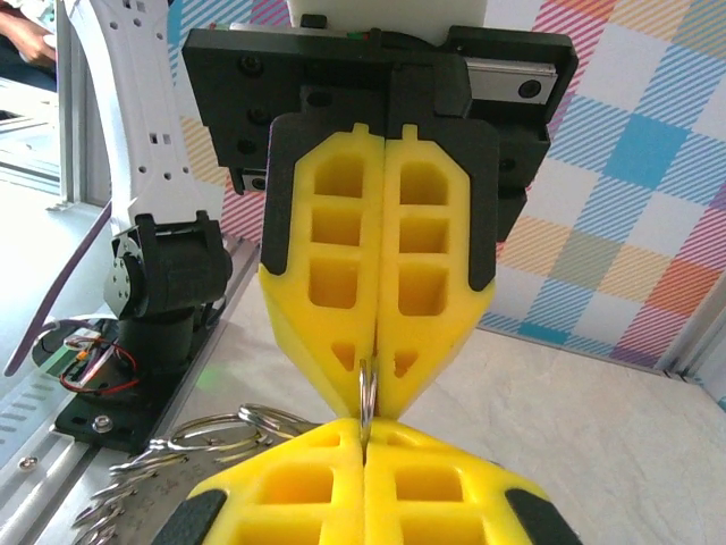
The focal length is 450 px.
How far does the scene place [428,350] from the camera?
0.091m

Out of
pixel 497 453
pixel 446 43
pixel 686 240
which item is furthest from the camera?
pixel 686 240

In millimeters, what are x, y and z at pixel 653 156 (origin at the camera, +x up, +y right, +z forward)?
(166, 418, 623)

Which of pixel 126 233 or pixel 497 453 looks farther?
pixel 497 453

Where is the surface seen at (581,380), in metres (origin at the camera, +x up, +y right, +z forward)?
(-0.146, 0.307, 0.607)

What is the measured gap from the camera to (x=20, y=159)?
73.0 centimetres

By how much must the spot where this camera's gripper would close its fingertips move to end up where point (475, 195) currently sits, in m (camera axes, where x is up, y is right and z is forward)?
(0.052, 0.024, 0.005)

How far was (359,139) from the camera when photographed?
0.100m

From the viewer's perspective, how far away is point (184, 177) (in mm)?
357

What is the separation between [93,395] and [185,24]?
46.7 centimetres

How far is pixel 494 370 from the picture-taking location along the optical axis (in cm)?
57.1

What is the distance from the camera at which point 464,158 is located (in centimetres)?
9.9

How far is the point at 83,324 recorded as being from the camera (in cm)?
43.4

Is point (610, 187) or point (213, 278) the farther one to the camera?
point (610, 187)

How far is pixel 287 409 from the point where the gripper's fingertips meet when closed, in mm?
346

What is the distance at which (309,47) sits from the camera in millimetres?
108

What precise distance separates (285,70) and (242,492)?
3.66 inches

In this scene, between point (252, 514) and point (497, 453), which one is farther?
point (497, 453)

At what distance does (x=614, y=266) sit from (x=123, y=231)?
690mm

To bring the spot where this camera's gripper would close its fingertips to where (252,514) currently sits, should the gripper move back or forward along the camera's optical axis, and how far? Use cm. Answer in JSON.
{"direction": "back", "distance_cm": 3.5}

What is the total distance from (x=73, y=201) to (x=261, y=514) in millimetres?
735

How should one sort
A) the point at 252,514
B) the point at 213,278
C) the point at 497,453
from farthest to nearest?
1. the point at 497,453
2. the point at 213,278
3. the point at 252,514

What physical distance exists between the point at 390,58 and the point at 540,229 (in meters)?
0.631

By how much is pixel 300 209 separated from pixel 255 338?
0.423 meters

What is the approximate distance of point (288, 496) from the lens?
0.072 meters

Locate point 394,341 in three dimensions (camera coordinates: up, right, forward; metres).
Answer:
(-0.014, 0.007, 0.090)

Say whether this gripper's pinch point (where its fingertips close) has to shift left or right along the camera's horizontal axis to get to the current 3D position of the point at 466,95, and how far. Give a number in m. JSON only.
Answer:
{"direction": "right", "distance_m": 0.024}
